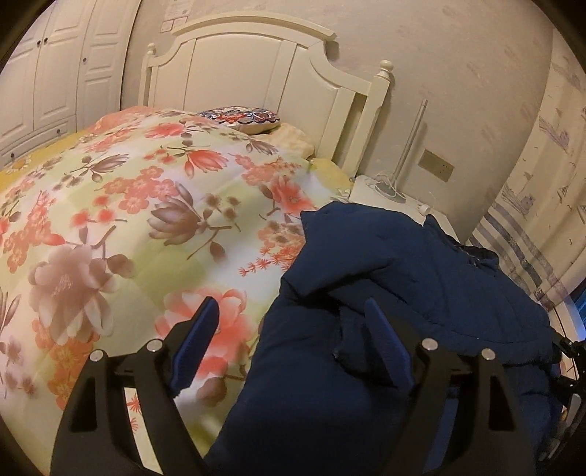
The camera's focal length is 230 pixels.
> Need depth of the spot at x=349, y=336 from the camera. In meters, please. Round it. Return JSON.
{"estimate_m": 0.14}
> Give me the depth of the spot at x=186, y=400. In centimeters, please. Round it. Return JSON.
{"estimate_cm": 11}
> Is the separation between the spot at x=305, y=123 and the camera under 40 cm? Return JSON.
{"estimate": false}
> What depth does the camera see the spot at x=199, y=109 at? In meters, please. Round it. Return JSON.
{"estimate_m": 1.06}
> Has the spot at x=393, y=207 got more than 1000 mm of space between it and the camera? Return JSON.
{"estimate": false}
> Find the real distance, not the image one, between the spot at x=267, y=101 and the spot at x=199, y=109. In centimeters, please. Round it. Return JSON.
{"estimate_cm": 44}
